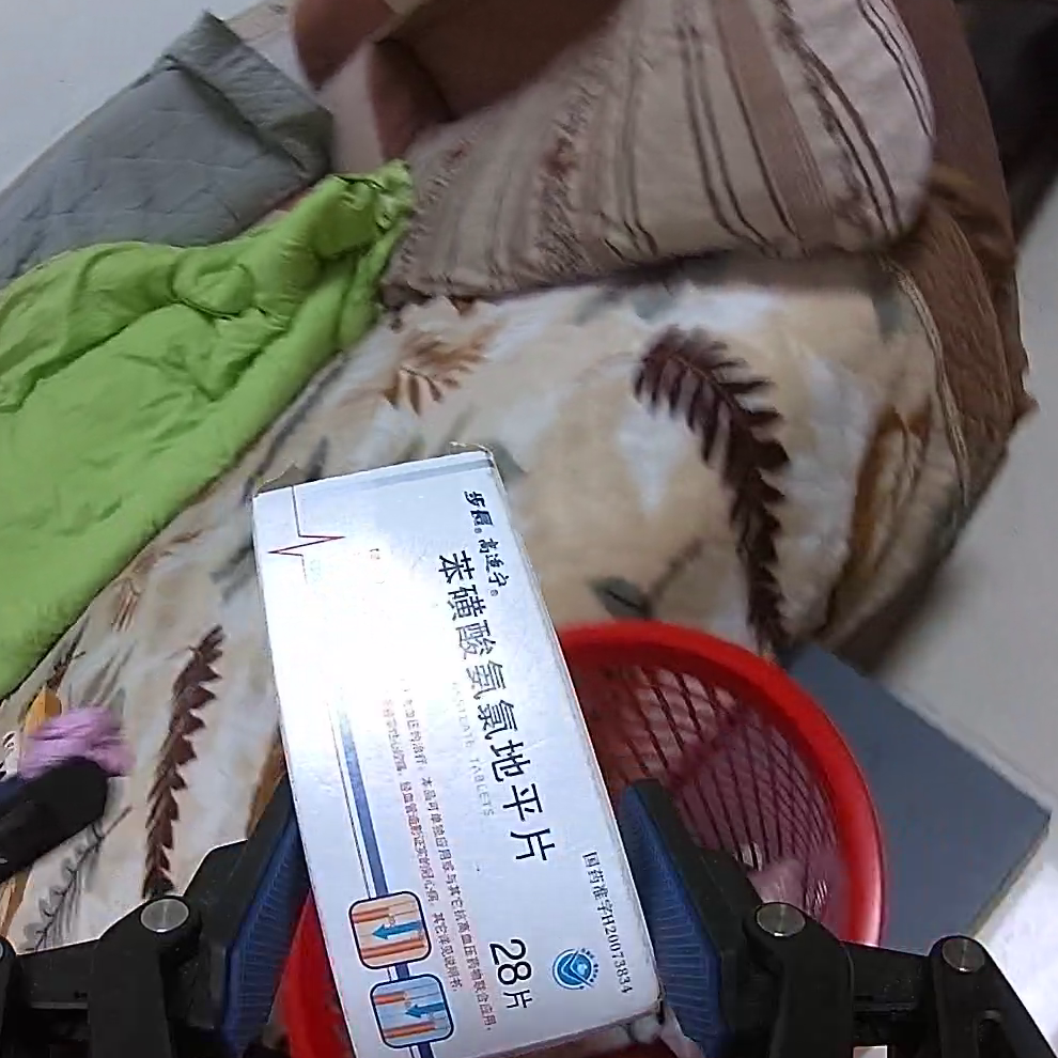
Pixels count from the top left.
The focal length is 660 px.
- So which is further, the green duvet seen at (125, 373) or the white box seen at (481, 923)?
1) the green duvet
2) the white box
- 1
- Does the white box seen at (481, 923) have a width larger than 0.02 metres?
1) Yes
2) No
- 1
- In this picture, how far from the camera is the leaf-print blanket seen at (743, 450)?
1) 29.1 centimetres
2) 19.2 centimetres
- 1
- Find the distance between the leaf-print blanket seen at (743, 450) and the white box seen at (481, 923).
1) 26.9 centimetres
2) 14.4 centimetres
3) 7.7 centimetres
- 1
